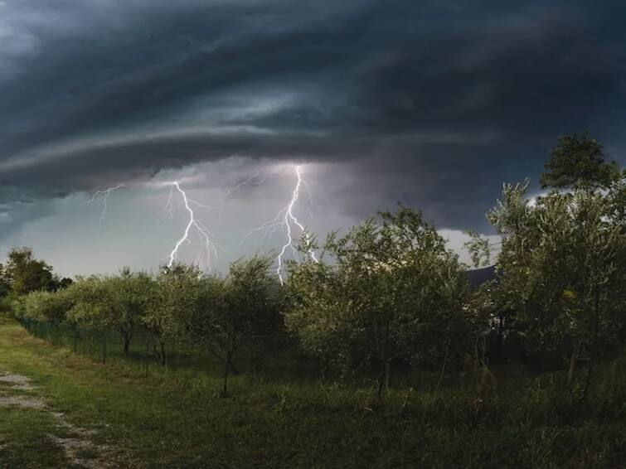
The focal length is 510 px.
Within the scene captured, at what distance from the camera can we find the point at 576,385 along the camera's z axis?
19953 millimetres

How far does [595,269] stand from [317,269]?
11869 mm

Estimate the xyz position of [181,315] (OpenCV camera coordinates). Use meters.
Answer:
(-7.44, 4.56, 28.75)

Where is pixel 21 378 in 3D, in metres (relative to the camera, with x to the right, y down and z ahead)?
(-18.42, 9.11, 32.25)

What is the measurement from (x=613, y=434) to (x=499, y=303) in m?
8.92

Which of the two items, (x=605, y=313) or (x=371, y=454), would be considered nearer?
(x=371, y=454)

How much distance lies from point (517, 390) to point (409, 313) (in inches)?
219

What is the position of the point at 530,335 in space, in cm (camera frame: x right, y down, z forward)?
(1053, 488, 2469)

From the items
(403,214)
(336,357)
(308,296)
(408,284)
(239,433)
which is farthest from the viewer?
(403,214)

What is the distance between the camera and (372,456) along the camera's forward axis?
14.7 m

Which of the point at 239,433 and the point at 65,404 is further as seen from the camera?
the point at 65,404

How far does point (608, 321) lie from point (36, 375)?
3307cm

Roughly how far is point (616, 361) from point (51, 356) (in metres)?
44.1

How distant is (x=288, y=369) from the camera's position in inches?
1427

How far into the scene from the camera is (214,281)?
1140 inches

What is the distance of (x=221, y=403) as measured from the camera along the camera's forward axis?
22.0m

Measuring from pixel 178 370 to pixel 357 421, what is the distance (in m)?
20.6

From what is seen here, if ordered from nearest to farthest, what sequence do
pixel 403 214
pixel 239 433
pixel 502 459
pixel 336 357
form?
pixel 502 459 → pixel 239 433 → pixel 336 357 → pixel 403 214

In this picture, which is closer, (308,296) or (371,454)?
(371,454)

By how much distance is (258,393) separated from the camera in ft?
75.3

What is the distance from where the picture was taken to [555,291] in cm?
1975

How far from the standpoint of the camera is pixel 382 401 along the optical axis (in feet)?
64.0

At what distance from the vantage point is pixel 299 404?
66.5ft
